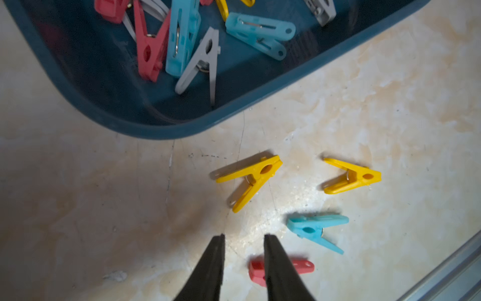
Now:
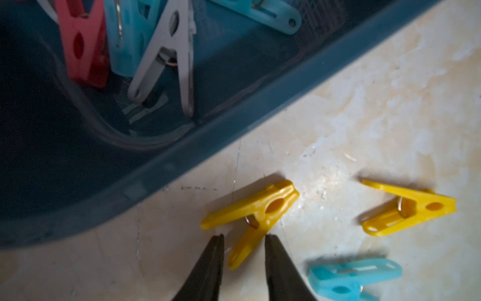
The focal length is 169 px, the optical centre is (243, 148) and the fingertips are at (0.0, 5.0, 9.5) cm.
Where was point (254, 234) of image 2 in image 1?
[251, 190]
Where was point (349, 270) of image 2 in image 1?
[315, 219]
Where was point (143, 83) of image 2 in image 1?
[185, 80]
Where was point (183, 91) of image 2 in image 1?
[212, 88]
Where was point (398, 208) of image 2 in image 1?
[347, 178]
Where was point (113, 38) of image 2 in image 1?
[171, 51]
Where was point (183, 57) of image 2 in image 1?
[213, 67]
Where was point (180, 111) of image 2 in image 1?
[206, 102]
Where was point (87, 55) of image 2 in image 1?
[151, 59]
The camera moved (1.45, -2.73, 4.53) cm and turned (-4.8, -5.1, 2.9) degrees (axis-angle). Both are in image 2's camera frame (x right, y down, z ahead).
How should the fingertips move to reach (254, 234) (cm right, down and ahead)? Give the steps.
In image 1: (251, 190)
Lens distortion: small
Without the rotation = (251, 190) rotated by (4.8, 5.1, -2.9) degrees = (268, 175)
Disparity in y = 175 - 234 = -59 px
Pixels from centre = 175 - 148 = 27 px
Depth = (focal length * move down - pixels from centre * move ahead) / disparity = (169 * (-2.73) - 27 * 4.53) / (-59) = (-461.37 - 122.31) / (-59) = -583.68 / (-59) = 9.9 cm
Right of the camera: about 0.6 cm
Down from the camera: about 4.7 cm
From the fingertips = (right, down, depth) - fingertips = (0.6, 4.7, 9.9) - (0.0, 5.0, 9.5) = (0.6, -0.3, 0.4) cm
Between the fingers? yes
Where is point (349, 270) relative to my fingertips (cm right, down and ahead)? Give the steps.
In image 1: (315, 219)
Lens distortion: small
Without the rotation = (315, 219) rotated by (4.8, 5.1, -2.9) degrees = (334, 201)
Disparity in y = 201 - 270 = -69 px
Pixels from centre = 201 - 148 = 53 px
Depth = (focal length * move down - pixels from centre * move ahead) / disparity = (169 * (-2.73) - 53 * 4.53) / (-69) = (-461.37 - 240.09) / (-69) = -701.46 / (-69) = 10.2 cm
Right of the camera: about 6.4 cm
Down from the camera: about 6.9 cm
From the fingertips = (right, down, depth) - fingertips = (6.4, 6.9, 10.2) - (0.0, 5.0, 9.5) = (6.4, 1.9, 0.7) cm
Between the fingers? no
